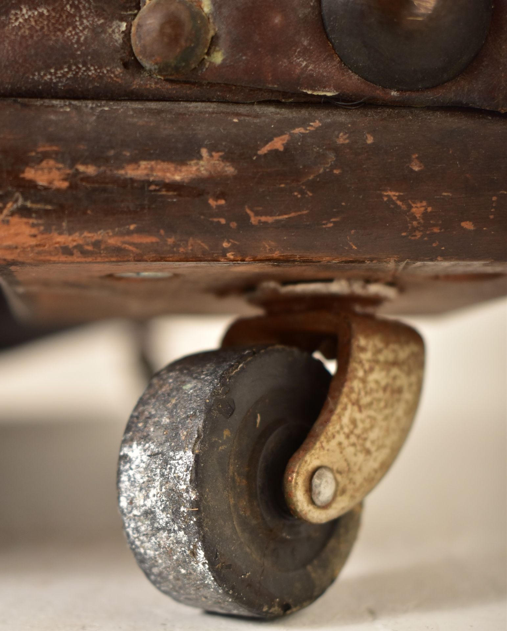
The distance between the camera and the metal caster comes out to 0.139 metres.
